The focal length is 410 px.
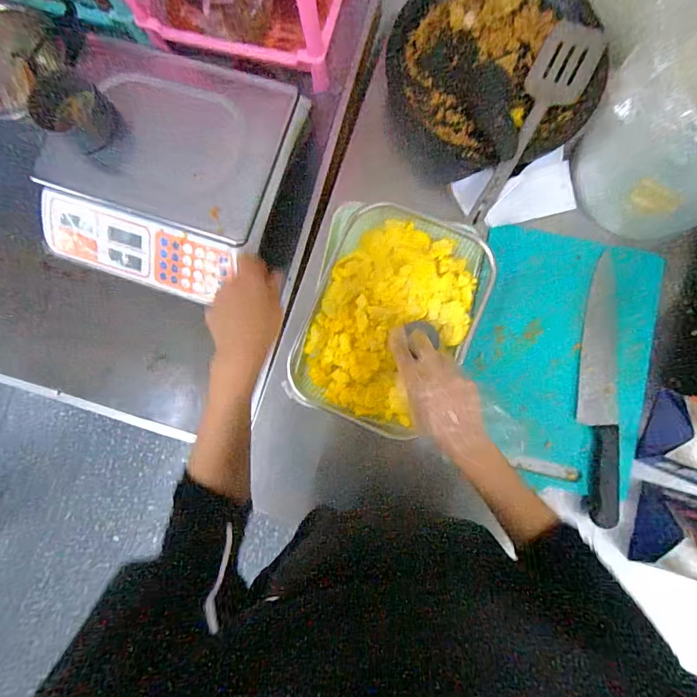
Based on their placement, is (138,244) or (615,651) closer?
(615,651)

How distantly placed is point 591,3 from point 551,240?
0.330m

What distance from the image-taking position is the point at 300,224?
630 mm

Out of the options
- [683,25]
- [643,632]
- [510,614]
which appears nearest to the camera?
[643,632]

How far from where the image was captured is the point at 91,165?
1.837 feet

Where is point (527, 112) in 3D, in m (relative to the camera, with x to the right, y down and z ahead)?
(0.247, -0.325, 0.564)

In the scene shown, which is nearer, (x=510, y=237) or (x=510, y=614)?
(x=510, y=614)

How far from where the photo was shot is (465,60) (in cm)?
59.3

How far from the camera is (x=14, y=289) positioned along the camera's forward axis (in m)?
0.652

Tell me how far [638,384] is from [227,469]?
1.795 ft

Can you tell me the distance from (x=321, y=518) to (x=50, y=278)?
0.601 meters

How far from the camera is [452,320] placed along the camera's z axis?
55.2cm

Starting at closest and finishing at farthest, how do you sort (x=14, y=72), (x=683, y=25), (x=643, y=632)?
(x=643, y=632), (x=683, y=25), (x=14, y=72)

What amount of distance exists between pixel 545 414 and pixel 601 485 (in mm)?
112

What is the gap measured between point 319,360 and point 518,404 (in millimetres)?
288

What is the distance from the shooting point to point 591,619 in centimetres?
35.5

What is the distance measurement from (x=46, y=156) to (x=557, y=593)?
0.802 m

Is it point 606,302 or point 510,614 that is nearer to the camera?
point 510,614

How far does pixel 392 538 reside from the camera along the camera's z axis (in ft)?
1.397

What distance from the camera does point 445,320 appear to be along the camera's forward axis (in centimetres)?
55.5

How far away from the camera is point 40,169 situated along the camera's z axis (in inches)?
22.41

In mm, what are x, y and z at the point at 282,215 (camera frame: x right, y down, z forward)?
(-96, -194, 596)

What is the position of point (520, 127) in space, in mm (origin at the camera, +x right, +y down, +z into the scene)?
(233, -299, 553)
